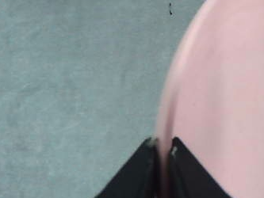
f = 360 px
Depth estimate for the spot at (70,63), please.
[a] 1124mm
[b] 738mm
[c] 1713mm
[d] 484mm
[d] 484mm
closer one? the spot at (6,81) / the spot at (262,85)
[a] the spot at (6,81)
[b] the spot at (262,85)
[b] the spot at (262,85)
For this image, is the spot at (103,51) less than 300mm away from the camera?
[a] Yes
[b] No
[b] No
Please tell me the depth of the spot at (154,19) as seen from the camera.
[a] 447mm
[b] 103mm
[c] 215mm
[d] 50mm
[a] 447mm
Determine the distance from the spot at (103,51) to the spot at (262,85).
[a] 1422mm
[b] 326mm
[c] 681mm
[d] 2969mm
[b] 326mm
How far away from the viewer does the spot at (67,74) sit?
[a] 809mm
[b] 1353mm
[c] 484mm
[c] 484mm
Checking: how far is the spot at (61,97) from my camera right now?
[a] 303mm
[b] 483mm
[b] 483mm
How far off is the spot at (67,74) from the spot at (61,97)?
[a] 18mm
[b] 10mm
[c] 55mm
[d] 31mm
[d] 31mm
